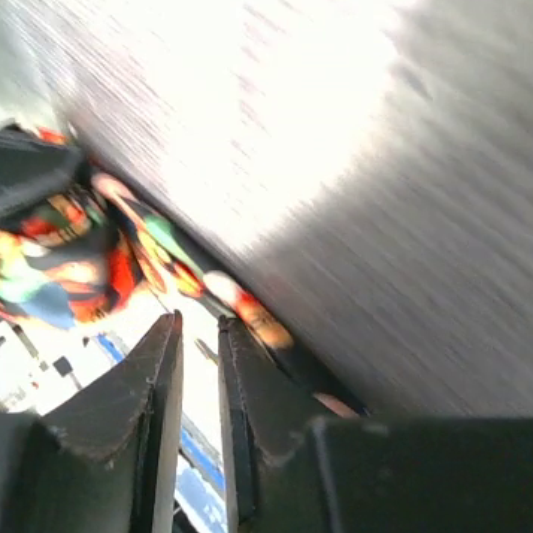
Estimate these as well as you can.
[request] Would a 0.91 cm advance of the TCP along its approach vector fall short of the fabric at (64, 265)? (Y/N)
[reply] Y.
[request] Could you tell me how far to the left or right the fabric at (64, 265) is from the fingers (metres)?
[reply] 0.037 left
